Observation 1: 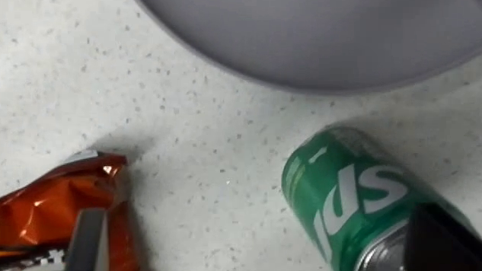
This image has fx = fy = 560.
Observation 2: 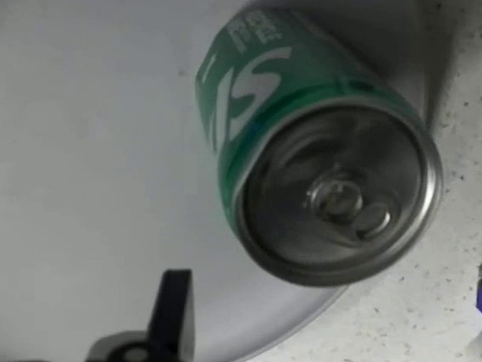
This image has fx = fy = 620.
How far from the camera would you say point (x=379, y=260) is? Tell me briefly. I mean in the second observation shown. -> The camera depth at point (x=379, y=260) is 166 mm.
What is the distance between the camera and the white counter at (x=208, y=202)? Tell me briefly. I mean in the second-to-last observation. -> The white counter at (x=208, y=202) sits 320 mm from the camera.
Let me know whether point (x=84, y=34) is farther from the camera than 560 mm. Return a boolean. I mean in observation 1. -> False
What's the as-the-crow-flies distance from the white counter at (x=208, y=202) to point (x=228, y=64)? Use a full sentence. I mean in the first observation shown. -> The vector from the white counter at (x=208, y=202) to point (x=228, y=64) has a length of 84 mm.
